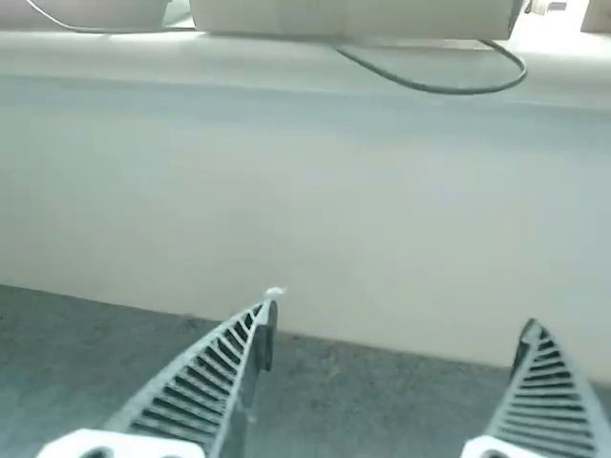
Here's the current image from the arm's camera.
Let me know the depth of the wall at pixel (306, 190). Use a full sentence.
The camera is separated from the wall at pixel (306, 190) by 336 millimeters.

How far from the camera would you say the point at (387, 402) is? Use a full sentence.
The point at (387, 402) appears at a camera distance of 358 millimeters.

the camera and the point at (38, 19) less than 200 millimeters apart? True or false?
false

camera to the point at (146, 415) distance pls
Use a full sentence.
Looking through the camera, the point at (146, 415) is about 82 millimeters away.

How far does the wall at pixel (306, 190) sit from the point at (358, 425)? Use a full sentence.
The wall at pixel (306, 190) lies at a distance from the point at (358, 425) of about 190 millimeters.

